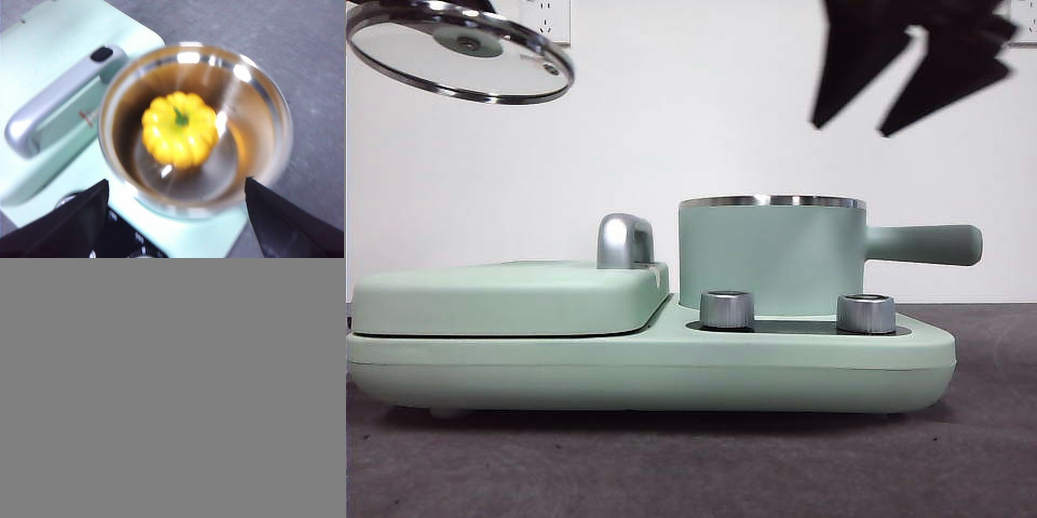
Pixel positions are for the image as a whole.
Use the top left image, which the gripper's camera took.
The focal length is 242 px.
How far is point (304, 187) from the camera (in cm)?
32.0
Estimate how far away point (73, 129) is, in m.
0.245
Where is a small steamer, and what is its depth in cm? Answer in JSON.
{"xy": [253, 134], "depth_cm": 23.9}
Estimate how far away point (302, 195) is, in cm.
31.5
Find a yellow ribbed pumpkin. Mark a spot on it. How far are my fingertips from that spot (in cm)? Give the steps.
Where the fingertips would meet: pixel (178, 186), depth ~ 12.3 cm
Yellow ribbed pumpkin: pixel (180, 129), depth ~ 23.0 cm
Forward = object depth - fingertip depth = 23.0 - 12.3 = 10.7 cm
Right of the fingertips ~ 0.3 cm
Down from the fingertips ~ -2.9 cm
Distance = sqrt(forward**2 + right**2 + down**2) = sqrt(10.7**2 + 0.3**2 + (-2.9)**2) = 11.1 cm
